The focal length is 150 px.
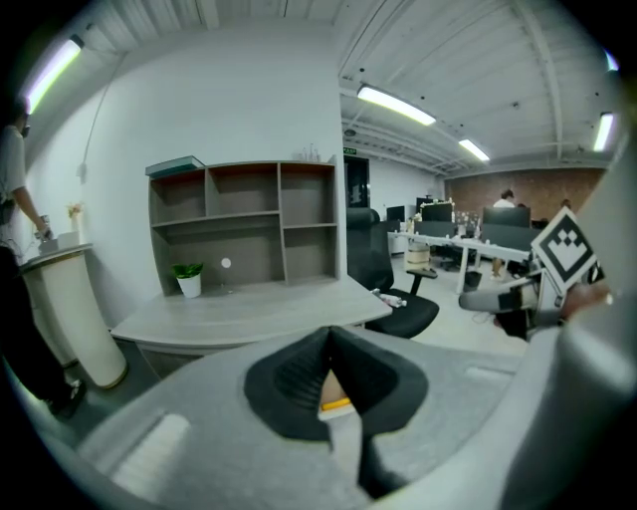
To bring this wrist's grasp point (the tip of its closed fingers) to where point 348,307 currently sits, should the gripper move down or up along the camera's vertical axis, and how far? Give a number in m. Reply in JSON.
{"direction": "down", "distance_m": 0.144}

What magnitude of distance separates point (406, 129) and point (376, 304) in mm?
3487

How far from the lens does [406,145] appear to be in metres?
2.703

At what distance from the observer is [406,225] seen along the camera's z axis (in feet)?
9.420

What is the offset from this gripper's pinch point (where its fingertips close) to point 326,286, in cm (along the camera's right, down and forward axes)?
(1.3, 10.3, 60.5)

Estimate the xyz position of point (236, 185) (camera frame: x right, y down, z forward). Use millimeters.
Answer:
(-450, -358, 683)

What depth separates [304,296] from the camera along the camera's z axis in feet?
2.063

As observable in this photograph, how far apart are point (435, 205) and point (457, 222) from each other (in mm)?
493

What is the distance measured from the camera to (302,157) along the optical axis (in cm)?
69.9

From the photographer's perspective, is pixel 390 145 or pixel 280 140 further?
pixel 390 145

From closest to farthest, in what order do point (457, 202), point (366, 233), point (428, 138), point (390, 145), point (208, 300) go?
point (208, 300)
point (366, 233)
point (428, 138)
point (390, 145)
point (457, 202)

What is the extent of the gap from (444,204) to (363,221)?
1819mm

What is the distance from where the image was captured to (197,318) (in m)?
0.438

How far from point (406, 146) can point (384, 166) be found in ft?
2.602

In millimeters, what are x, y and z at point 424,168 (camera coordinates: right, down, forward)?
(3047, -2560, 3642)

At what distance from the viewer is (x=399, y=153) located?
3.227m

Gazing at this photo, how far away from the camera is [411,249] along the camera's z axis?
8.977ft

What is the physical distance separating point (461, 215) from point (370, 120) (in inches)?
88.82

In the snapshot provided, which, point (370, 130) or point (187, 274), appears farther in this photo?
point (370, 130)

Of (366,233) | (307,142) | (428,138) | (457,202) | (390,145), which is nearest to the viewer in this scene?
(307,142)

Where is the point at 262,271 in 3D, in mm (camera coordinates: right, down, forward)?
(-333, 96, 793)

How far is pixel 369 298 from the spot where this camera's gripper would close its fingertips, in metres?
0.526

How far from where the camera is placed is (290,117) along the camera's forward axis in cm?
65.5

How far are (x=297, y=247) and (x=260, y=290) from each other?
0.297 meters

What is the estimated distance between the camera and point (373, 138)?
8.989 feet

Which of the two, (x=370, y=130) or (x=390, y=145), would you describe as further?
(x=390, y=145)

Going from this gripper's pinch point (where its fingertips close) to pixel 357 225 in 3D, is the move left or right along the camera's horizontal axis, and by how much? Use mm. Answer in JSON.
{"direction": "right", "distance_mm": 287}
